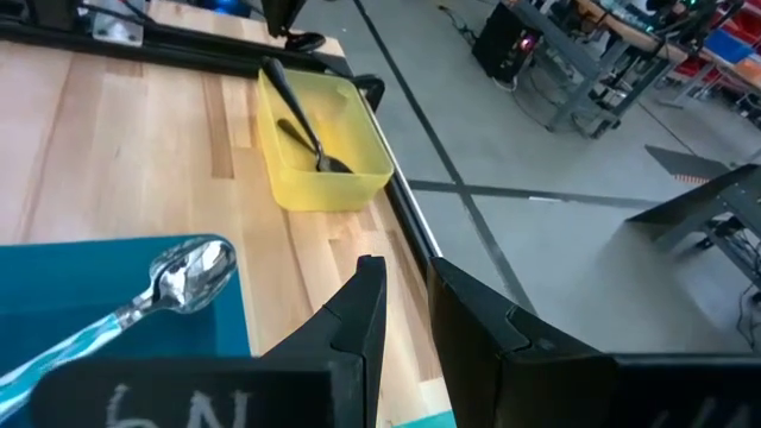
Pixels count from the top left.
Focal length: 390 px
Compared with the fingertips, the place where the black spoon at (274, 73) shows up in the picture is higher.
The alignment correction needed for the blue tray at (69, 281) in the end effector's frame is 22.4 cm to the left and 8.2 cm down.
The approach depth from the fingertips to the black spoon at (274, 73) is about 40.5 cm.
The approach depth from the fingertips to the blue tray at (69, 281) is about 13.5 cm.
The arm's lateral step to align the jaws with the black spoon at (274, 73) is 13.8 cm to the left.
